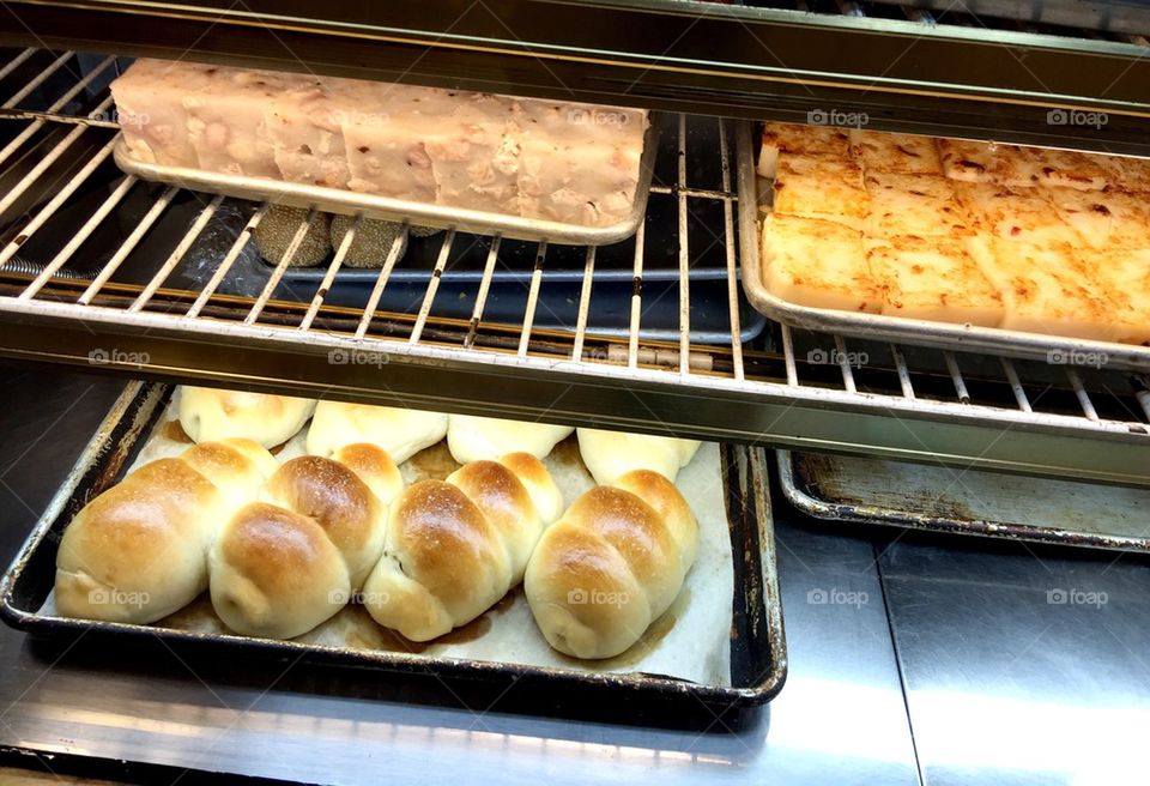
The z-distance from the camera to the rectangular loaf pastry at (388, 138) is 615mm.
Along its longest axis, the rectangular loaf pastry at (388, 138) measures 281mm.
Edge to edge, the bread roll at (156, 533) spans 74mm.
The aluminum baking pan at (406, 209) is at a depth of 628mm.
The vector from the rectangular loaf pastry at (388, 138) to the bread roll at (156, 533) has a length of 248mm.
